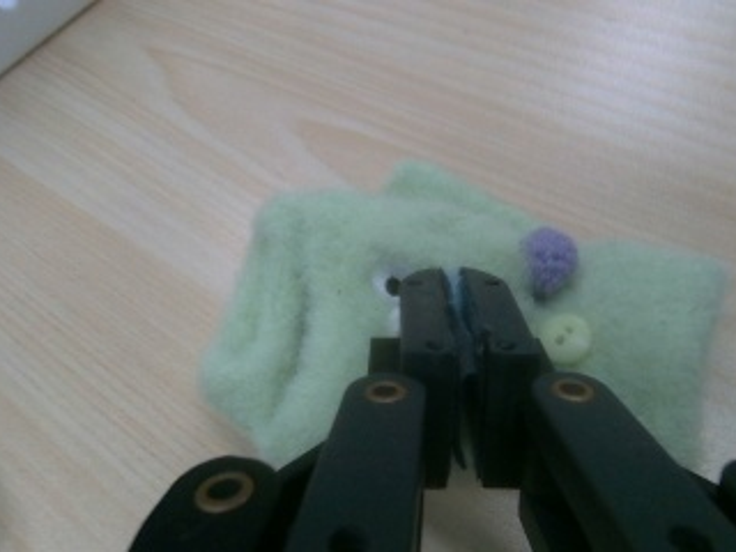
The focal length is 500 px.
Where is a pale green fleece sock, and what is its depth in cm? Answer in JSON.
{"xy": [339, 238], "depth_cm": 13.0}
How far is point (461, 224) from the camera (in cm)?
12.5
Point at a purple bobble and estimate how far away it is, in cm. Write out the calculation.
Pixel: (550, 247)
Endpoints: (527, 263), (576, 263)
Span in the image = 576 − 527 = 49 px
Actual span ≈ 1.0 cm
Distance from the camera = focal length × actual span / span in the image = 500 × 1.0 / 49 = 10.2 cm
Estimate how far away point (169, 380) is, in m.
0.137
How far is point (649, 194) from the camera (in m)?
0.146
